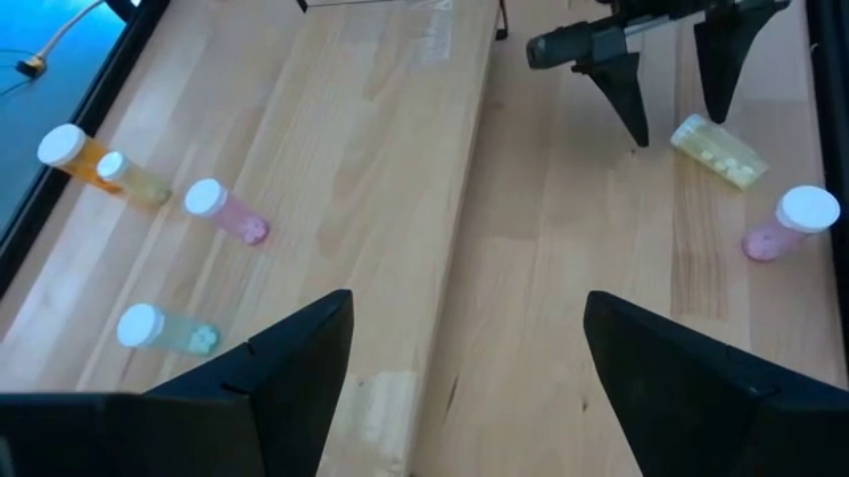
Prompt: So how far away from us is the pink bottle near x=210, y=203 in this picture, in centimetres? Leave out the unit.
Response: 28

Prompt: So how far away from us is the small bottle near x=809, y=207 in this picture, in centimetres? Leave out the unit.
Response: 24

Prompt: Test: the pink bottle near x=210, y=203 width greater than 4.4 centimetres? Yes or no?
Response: No.

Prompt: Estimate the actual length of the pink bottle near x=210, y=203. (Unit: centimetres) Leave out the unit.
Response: 7

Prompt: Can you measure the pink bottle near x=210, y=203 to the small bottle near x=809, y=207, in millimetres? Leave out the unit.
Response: 360

